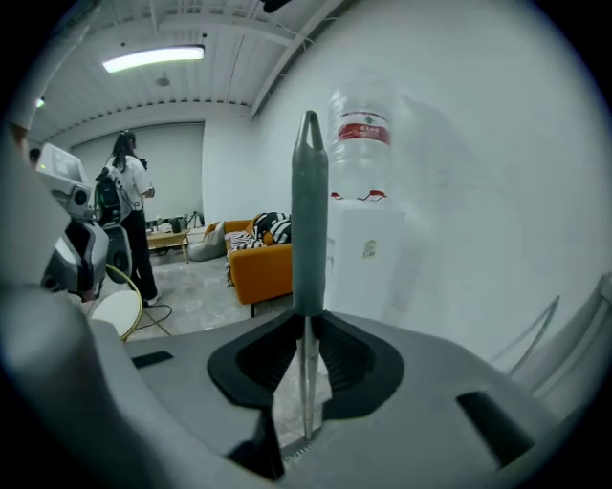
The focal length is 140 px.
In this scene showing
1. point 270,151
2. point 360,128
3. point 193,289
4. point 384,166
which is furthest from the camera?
point 270,151

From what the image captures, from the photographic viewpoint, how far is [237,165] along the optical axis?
98.51 inches

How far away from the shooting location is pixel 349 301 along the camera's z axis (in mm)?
492

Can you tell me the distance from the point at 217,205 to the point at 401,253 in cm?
298.5

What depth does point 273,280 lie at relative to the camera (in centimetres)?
100.1

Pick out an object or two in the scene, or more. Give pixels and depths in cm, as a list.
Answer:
- handle [309, 210]: 8.2 cm

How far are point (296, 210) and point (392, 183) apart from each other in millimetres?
726

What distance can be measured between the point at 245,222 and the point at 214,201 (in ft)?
2.885

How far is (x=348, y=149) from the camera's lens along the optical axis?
431mm

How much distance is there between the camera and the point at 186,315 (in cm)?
89.1

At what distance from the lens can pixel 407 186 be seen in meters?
0.558

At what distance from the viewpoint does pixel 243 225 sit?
2.268 meters

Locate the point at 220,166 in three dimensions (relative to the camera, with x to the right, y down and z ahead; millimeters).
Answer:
(-1692, -1431, 2354)

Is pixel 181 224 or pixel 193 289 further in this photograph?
pixel 181 224

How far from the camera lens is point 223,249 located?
6.973 feet

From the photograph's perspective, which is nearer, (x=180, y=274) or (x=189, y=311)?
(x=189, y=311)

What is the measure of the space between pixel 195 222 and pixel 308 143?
3.437m

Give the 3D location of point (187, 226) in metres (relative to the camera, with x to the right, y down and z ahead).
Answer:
(-2.503, -0.290, 2.490)
